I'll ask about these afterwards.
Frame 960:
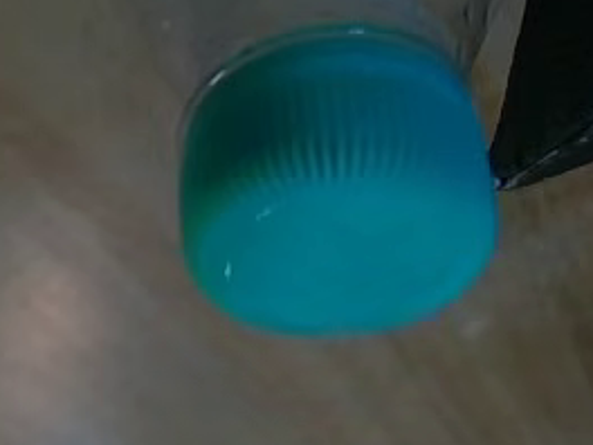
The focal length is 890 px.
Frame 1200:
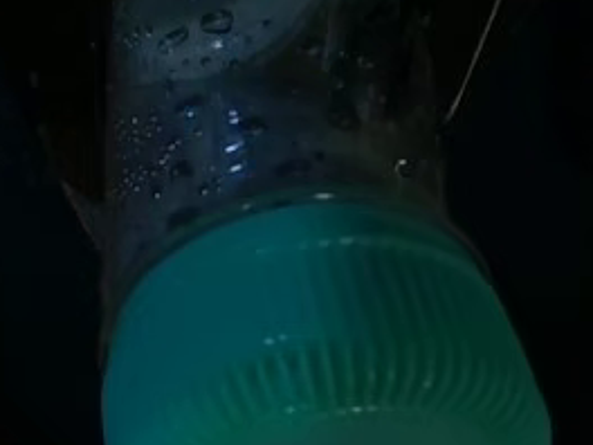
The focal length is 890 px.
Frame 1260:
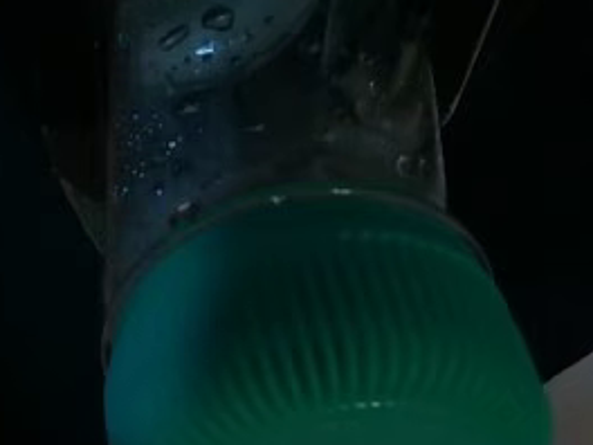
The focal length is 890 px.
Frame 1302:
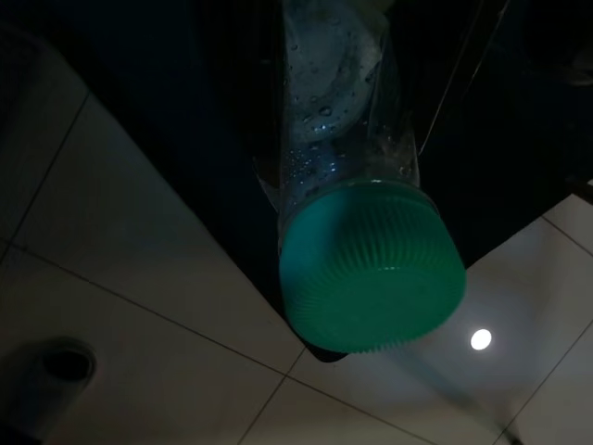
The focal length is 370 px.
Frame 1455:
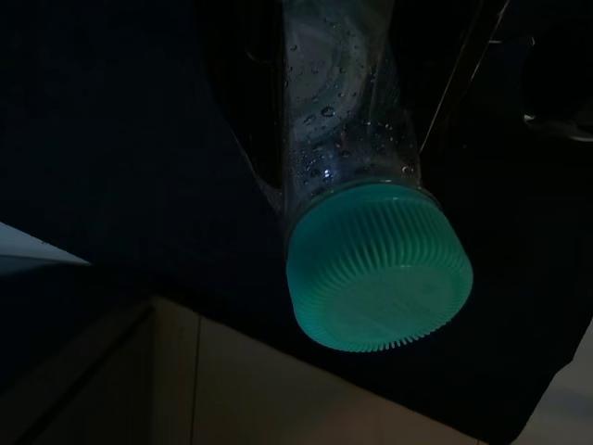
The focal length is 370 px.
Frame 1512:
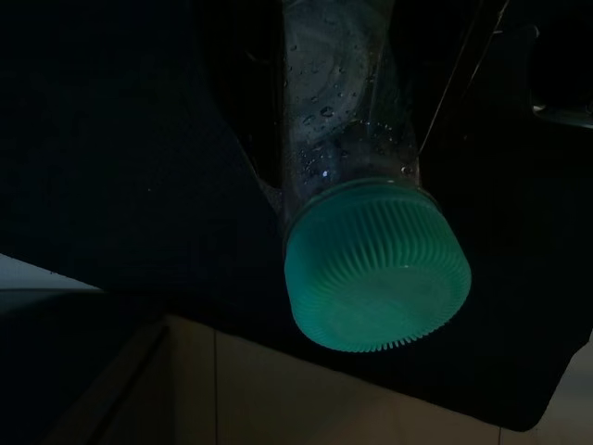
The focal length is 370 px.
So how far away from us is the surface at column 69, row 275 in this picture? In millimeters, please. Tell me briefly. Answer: The depth is 671 millimeters.
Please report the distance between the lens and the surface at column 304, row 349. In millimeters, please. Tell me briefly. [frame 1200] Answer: Approximately 66 millimeters.
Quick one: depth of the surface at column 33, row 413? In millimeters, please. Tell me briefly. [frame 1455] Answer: 365 millimeters from the camera.
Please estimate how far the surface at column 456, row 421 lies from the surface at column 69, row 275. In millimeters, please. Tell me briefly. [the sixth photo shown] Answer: roughly 864 millimeters
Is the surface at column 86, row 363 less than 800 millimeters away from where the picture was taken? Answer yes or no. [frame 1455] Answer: Yes.
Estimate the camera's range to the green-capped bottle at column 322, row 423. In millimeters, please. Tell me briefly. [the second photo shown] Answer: About 64 millimeters from the camera.
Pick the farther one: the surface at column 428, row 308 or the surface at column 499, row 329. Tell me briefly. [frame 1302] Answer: the surface at column 499, row 329
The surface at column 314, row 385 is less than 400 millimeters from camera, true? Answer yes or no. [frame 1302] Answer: No.
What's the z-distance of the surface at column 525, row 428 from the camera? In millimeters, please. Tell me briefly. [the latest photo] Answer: Maybe 861 millimeters.
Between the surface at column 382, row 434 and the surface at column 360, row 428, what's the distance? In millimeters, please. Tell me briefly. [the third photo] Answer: They're about 2 millimeters apart.
